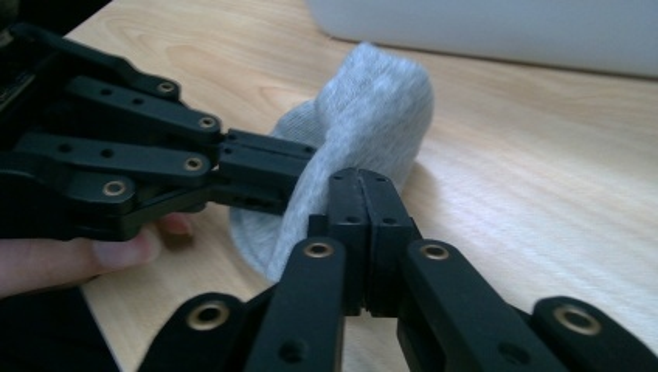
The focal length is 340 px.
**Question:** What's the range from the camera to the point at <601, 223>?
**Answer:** 10.7 centimetres

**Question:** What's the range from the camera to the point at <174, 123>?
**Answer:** 9.9 centimetres

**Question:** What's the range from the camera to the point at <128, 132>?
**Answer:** 10.2 centimetres

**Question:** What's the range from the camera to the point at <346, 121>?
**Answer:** 9.1 centimetres

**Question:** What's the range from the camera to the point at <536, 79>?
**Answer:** 14.4 centimetres

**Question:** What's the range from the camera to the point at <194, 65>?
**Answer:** 24.2 centimetres

